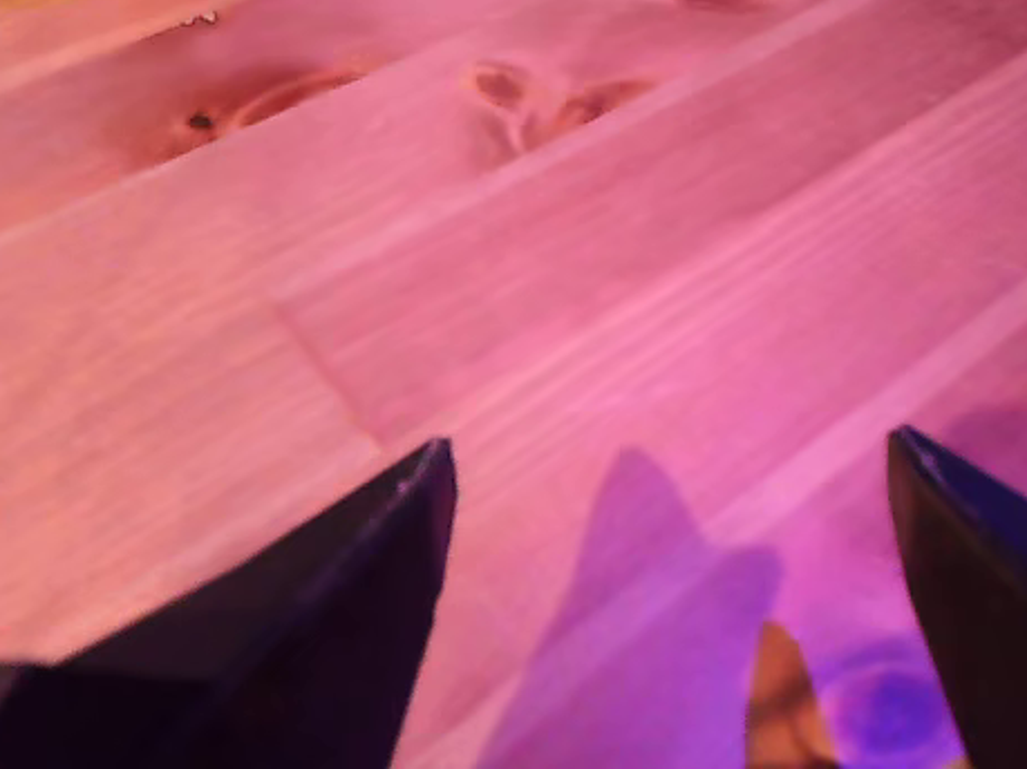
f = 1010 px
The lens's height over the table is 0.159 m.
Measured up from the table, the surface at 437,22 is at 0.000 m.
